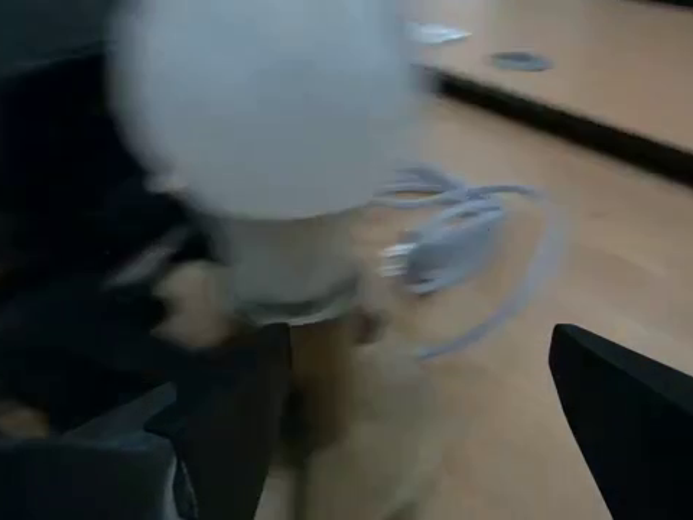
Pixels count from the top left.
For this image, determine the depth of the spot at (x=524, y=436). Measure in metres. The depth is 0.179 m.
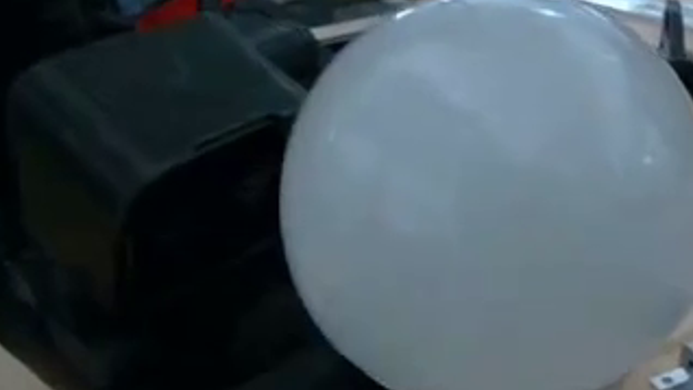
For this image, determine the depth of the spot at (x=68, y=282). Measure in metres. The depth is 0.150 m.
